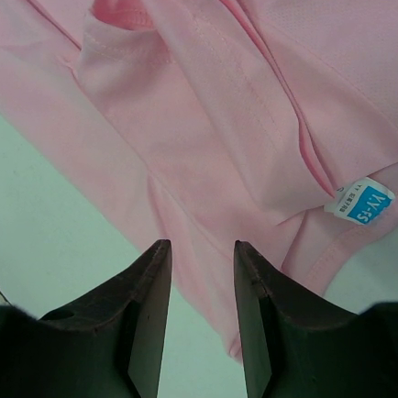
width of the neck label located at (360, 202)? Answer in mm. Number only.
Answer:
22
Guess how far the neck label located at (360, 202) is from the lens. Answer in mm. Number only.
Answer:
180
